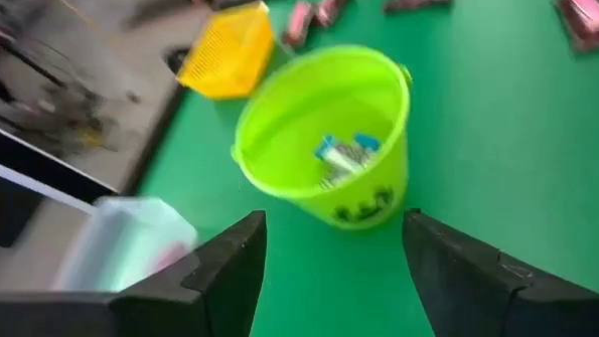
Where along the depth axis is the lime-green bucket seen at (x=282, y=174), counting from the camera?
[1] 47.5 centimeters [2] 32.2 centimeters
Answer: 2
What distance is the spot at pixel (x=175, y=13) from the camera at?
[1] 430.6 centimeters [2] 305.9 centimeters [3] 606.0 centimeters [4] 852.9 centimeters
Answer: 2
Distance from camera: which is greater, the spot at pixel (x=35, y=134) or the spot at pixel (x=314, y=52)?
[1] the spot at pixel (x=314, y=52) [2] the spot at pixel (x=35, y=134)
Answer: 2
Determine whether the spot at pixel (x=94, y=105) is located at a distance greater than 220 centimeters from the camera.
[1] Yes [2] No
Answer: 1
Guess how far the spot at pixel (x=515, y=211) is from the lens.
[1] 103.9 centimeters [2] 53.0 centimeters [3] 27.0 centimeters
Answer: 3
